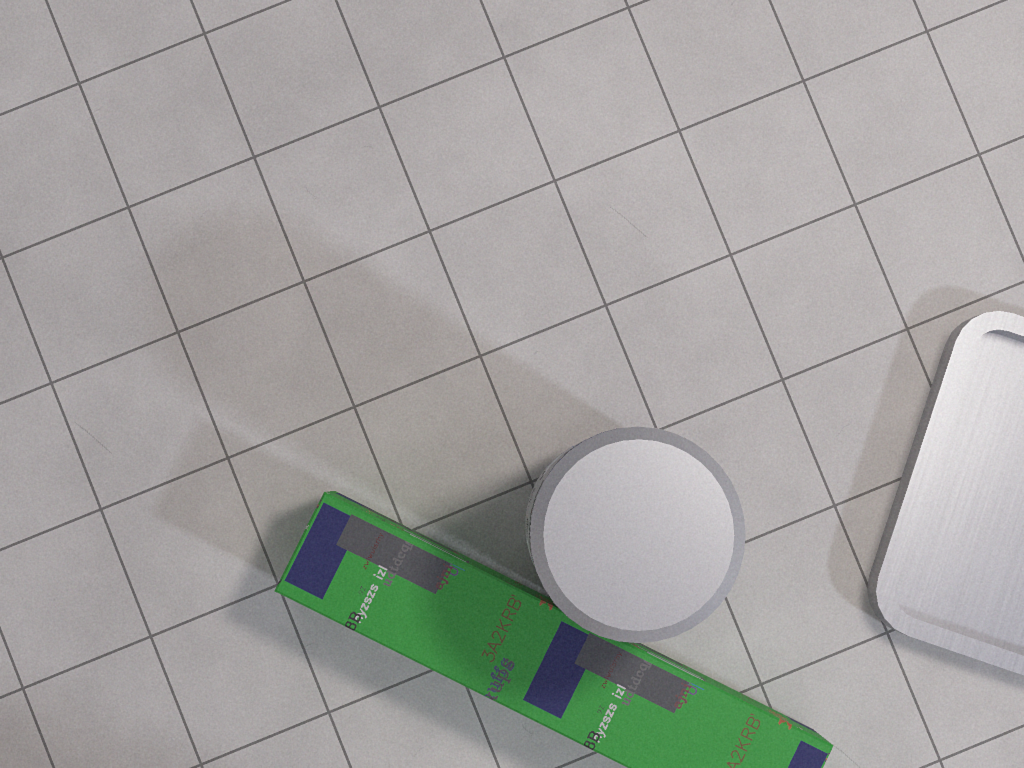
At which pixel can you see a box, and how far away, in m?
(530, 650), 0.617 m

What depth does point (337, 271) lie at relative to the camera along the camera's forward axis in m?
0.67

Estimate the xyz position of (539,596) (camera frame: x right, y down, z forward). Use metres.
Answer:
(0.010, 0.076, 0.634)

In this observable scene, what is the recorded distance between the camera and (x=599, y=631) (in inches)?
21.35

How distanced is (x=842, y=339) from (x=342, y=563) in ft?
0.67

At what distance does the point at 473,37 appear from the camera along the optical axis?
2.207 ft

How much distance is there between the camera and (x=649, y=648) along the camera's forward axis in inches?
25.68

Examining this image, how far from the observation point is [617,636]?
542 millimetres

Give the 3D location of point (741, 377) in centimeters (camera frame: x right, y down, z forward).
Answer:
(8.6, -0.2, 66.6)

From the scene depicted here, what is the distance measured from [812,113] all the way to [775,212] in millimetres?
40

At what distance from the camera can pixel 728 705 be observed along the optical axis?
61.6 cm

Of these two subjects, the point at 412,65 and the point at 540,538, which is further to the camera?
the point at 412,65

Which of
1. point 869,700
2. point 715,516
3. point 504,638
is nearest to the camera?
point 715,516

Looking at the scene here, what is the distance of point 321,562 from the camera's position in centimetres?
61.8

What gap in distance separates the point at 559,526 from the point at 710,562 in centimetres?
4.7

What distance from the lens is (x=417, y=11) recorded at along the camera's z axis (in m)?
0.67

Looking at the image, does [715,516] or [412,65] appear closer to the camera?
[715,516]
